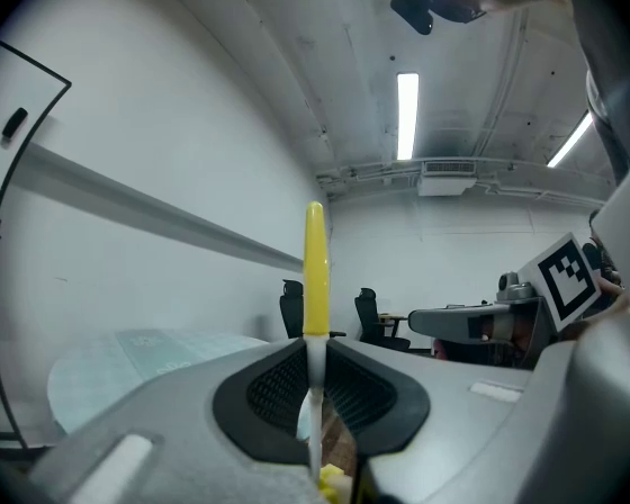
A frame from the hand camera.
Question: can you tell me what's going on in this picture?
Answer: A gripper with black textured fingers is holding a thin upright item with a yellow top, in a white room with office chairs at the back and a black-and-white square marker off to the right.

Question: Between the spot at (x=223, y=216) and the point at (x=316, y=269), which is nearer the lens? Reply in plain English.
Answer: The point at (x=316, y=269) is nearer the lens.

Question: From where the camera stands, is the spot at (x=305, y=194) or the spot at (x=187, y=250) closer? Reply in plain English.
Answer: The nearer one is the spot at (x=187, y=250).

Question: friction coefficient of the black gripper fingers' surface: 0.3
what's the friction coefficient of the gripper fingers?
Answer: The friction coefficient of the black gripper fingers is 0.3.

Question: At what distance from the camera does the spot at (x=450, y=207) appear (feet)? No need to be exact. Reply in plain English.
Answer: Roughly 9 feet from the viewpoint.

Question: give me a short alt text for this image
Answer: Wide-angle view of a gripper in a white-walled room with a bright ceiling.

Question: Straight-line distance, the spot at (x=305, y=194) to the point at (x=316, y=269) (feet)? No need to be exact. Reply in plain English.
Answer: Best guess: 9 feet.

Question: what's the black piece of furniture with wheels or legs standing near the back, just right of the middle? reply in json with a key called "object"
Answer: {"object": "office chair"}

